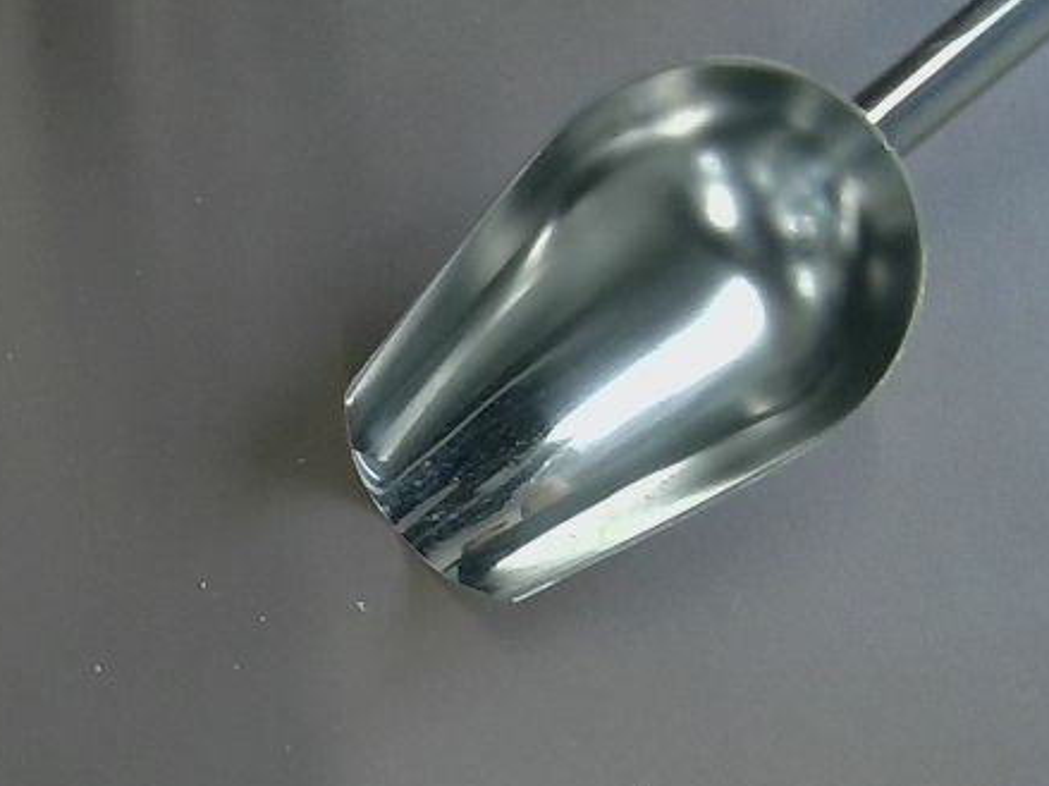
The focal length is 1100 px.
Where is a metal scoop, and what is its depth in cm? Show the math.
Location: (648, 397)
Endpoints: (622, 88), (894, 360)
Apparent size = √((894 − 622)² + (360 − 88)²) = 385 px
Real size ≈ 9.3 cm
Depth = focal length × real size / apparent size = 1100 × 9.3 / 385 = 26.6 cm
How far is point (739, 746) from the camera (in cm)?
29.8
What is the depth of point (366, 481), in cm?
29.8
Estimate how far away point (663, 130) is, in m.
0.27
